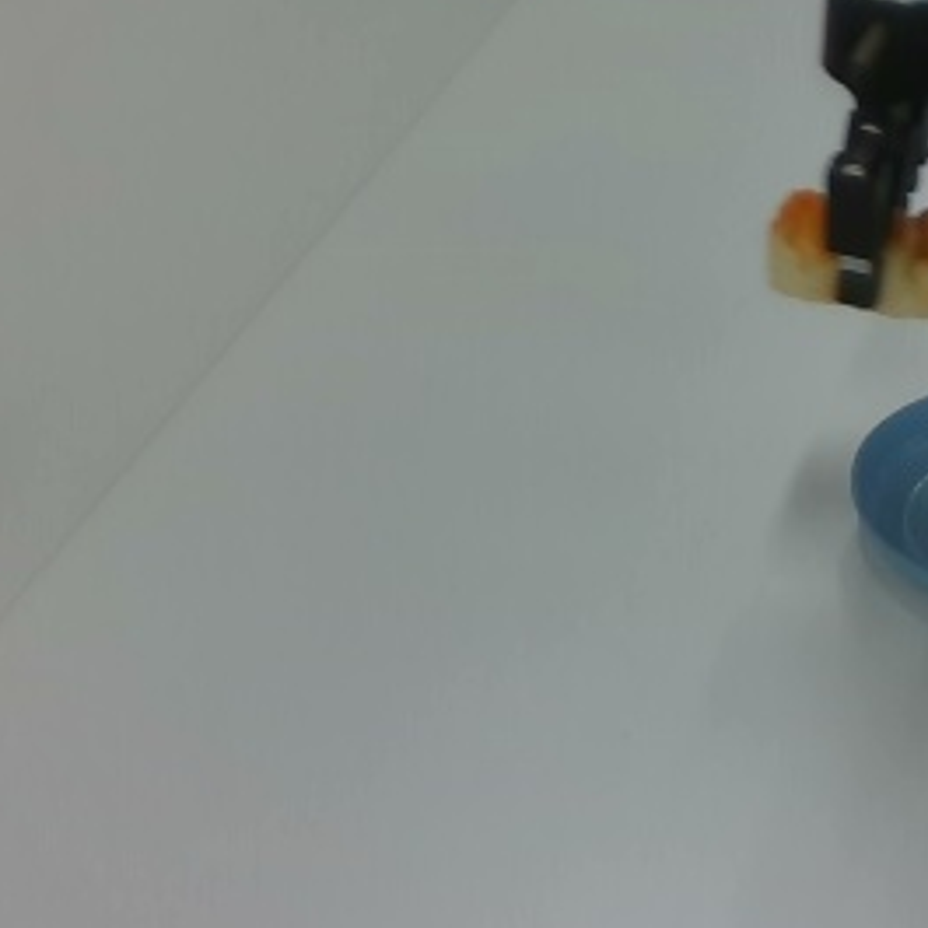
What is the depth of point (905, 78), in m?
1.027
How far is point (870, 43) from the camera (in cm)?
102.1
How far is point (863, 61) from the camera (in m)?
1.028
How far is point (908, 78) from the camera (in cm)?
102.7
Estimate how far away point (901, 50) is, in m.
1.017
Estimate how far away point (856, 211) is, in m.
1.047
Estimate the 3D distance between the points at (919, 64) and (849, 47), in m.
0.035
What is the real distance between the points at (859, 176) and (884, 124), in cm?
3.2
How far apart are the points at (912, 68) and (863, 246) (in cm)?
9.3
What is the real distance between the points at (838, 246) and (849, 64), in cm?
9.3
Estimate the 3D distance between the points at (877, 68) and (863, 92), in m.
0.016
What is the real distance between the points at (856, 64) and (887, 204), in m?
0.080
